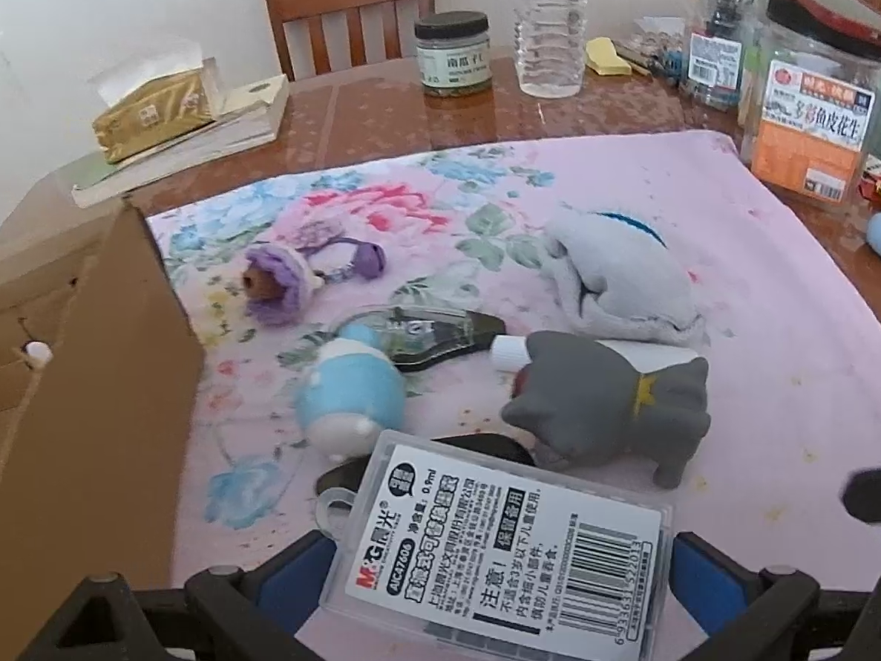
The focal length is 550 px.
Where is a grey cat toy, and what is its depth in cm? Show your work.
Position in the image: (582, 398)
Endpoints: (516, 379), (707, 429)
Size in pixels = √((707 − 516)² + (429 − 379)²) = 197 px
True size ≈ 7.3 cm
Distance = focal length × true size / size in pixels = 550 × 7.3 / 197 = 20.4 cm
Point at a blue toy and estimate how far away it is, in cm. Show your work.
Position in the image: (351, 394)
Endpoints: (304, 434), (390, 362)
Size in pixels = √((390 − 304)² + (434 − 362)²) = 112 px
True size ≈ 4.4 cm
Distance = focal length × true size / size in pixels = 550 × 4.4 / 112 = 21.6 cm
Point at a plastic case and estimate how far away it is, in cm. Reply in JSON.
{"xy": [603, 542], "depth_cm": 14.1}
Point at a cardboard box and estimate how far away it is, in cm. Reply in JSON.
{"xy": [50, 475], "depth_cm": 12.5}
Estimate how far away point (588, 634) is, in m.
0.129
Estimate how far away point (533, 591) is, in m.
0.133
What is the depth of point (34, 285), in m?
0.210
